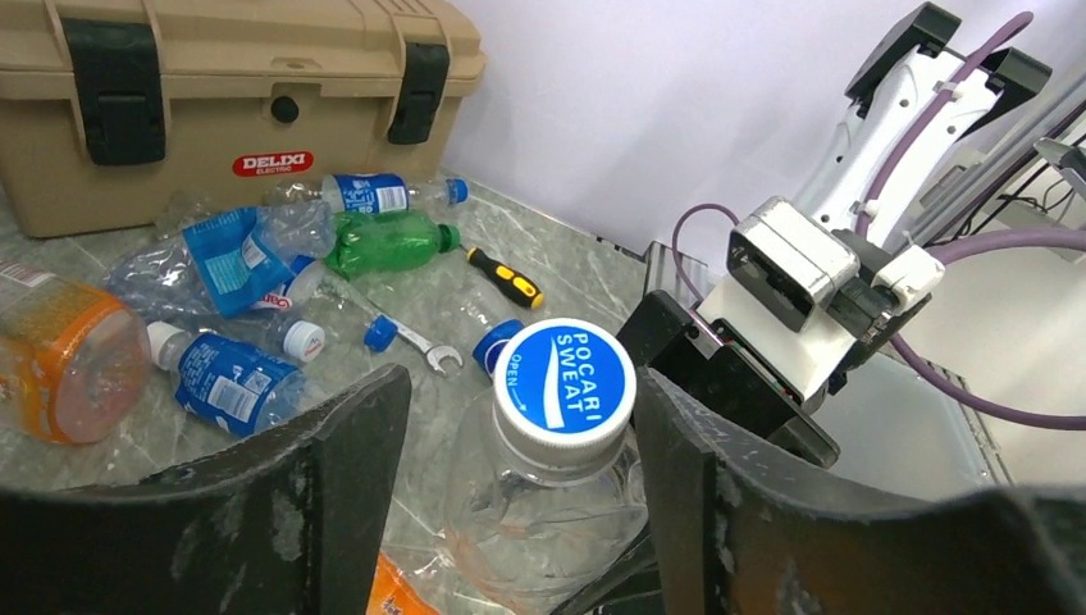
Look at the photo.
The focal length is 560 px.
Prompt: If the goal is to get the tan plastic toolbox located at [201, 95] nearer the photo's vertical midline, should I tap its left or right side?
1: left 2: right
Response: 1

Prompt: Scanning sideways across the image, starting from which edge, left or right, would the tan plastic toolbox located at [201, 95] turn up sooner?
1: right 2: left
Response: 2

